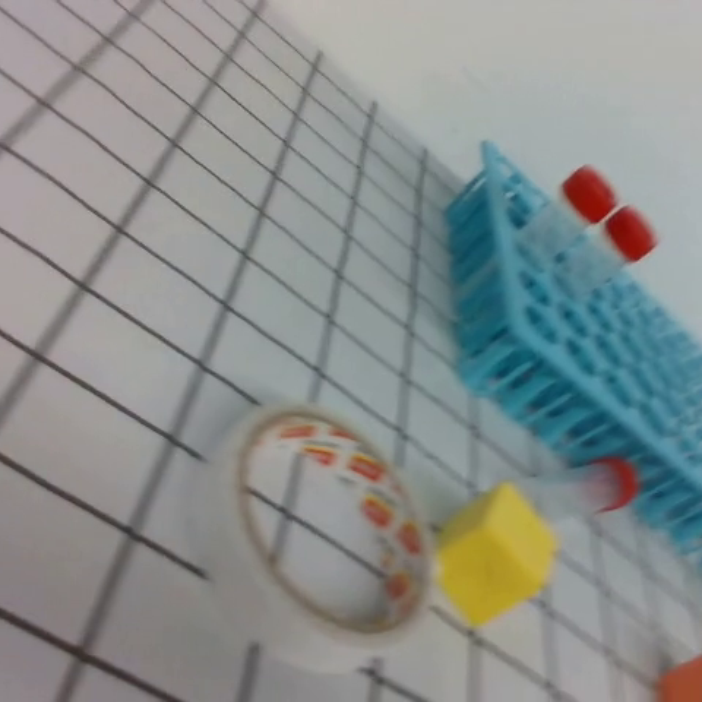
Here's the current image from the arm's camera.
<question>From this photo, how wide is the yellow cube?</question>
<answer>4.9cm</answer>
<question>will need to grip the red cap at pixel x=588, y=193, how wide is it</question>
<answer>2.9cm</answer>
<question>Of the two, the tape roll and the red cap at pixel x=588, y=193, which one is farther back?</question>
<answer>the red cap</answer>
